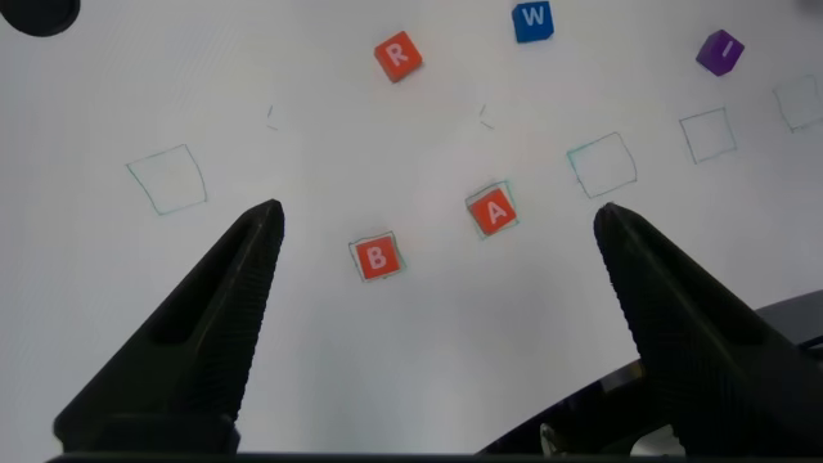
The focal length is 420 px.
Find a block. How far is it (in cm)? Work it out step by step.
Location: (399, 57)
Edges: (387, 39), (409, 73)
Size in pixels = sqrt((409 - 387)**2 + (73 - 39)**2) = 40 px
Physical size ~ 3.2 cm
Depth = focal length * physical size / size in pixels = 420 * 3.2 / 40 = 33.6 cm
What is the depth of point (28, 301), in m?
0.324
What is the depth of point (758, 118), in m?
0.410
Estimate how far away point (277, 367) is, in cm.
34.7
